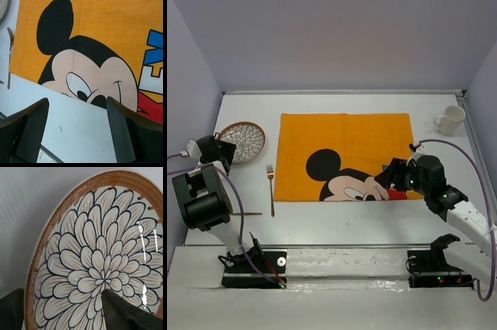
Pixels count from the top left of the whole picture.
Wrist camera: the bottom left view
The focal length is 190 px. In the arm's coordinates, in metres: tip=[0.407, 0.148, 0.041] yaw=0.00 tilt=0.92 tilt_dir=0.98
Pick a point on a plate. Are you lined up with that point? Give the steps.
Plate: at (103, 263)
Where the gripper would land, going straight down: (51, 286)
Offset right in the image ≈ 0.067 m
Offset up in the image ≈ 0.014 m
Image right, in the arm's axes = (cos(yaw), sin(yaw)) = (cos(0.00), sin(0.00)) = (1.000, 0.000)
Image up, in the arm's axes = (-sin(yaw), cos(yaw)) = (0.000, 1.000)
Move = offset right × image right + offset up × image up = 0.067 × (1.000, 0.000) + 0.014 × (0.000, 1.000) = (0.067, 0.014) m
New position = tip + move = (0.407, 0.148) + (0.067, 0.014) = (0.474, 0.162) m
Distance to move = √(0.067² + 0.014²) = 0.068 m
Lined up (within 0.02 m)? 0.068 ≥ 0.02, so no
